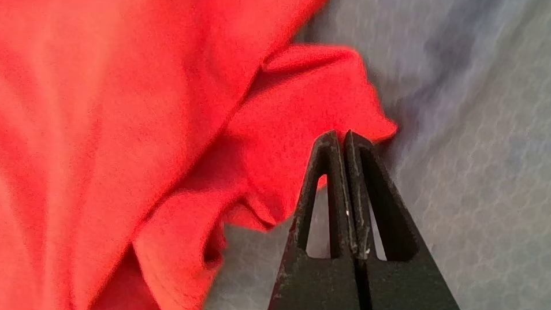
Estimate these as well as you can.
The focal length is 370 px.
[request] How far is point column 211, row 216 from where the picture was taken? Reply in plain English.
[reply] Roughly 13.1 centimeters.
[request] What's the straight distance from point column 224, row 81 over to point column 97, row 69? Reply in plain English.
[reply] Around 4.1 centimeters.
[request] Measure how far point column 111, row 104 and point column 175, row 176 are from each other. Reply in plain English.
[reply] It's about 3.2 centimeters.
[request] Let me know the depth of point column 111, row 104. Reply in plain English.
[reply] About 12.8 centimeters from the camera.
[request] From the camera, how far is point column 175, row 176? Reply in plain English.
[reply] Depth: 13.1 centimeters.
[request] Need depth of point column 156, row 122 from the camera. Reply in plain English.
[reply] It's 12.6 centimeters away.
